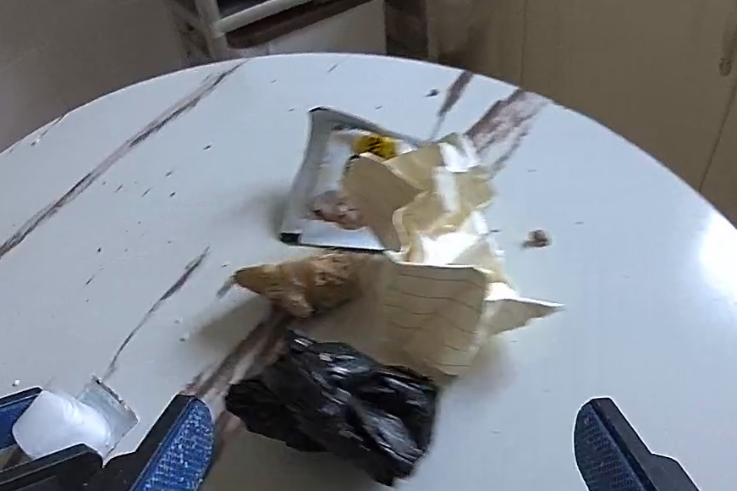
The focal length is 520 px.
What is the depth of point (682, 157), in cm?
74.8
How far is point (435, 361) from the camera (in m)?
0.16
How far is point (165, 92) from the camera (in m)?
0.32
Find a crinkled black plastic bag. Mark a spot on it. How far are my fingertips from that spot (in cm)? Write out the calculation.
Where the fingertips would meet: pixel (392, 406), depth: about 12.9 cm
Crinkled black plastic bag: pixel (326, 398), depth: about 12.9 cm
Ahead = object depth - fingertip depth = 12.9 - 12.9 = 0.0 cm
Right of the fingertips: about -1.7 cm
Down from the fingertips: about -0.2 cm
Straight-line distance = sqrt(ahead^2 + right^2 + down^2) = sqrt(0.0^2 + (-1.7)^2 + (-0.2)^2) = 1.7 cm
